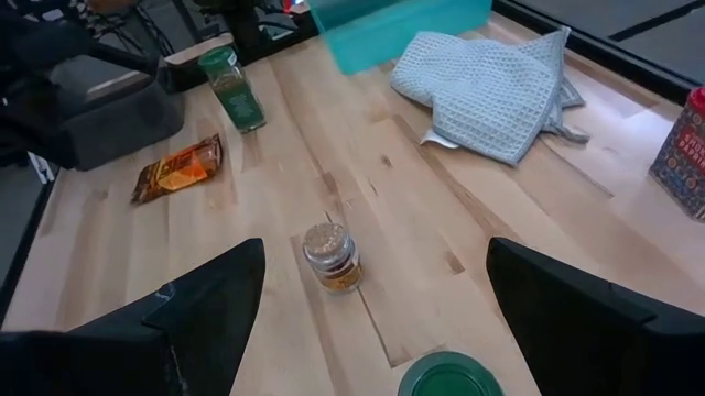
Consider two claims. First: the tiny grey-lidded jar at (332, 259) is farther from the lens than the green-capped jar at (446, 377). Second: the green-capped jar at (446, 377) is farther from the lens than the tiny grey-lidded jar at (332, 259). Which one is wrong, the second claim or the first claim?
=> The second claim.
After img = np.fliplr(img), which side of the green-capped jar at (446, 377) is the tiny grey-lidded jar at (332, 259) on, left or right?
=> Right.
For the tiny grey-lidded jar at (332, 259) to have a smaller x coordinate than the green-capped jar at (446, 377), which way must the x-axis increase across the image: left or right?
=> Right.
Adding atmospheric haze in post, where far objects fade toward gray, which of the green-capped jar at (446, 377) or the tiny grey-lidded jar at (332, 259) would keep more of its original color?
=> The green-capped jar.
